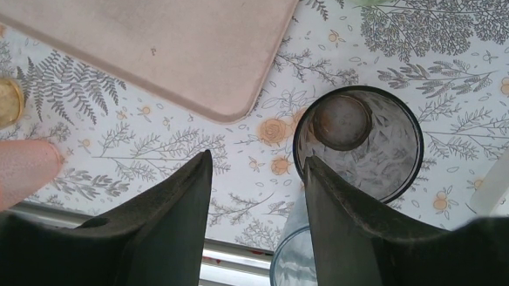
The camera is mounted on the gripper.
Is the beige-pink tray seen at (175, 1) closer to the image's left edge than to its right edge?
[a] yes
[b] no
a
If someone looks at this photo as it is, which side, left or right, should they search for the small white clock seen at (508, 191)?
[a] left
[b] right
b
